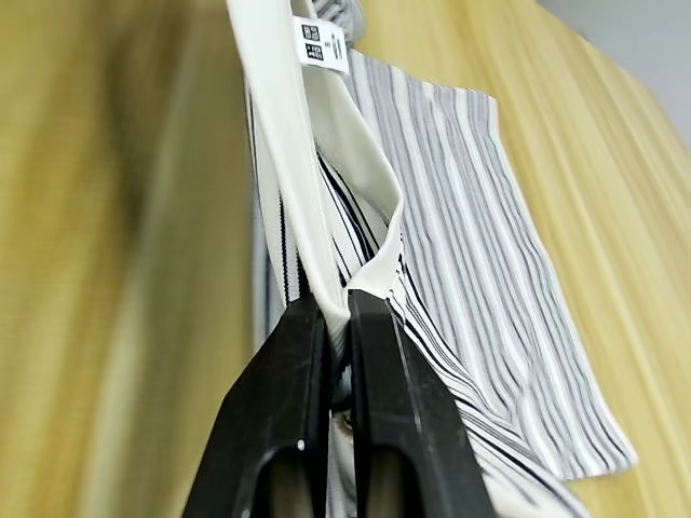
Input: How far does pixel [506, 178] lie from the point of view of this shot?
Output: ~329 mm
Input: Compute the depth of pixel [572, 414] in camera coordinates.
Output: ~233 mm
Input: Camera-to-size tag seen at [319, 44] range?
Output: ~149 mm
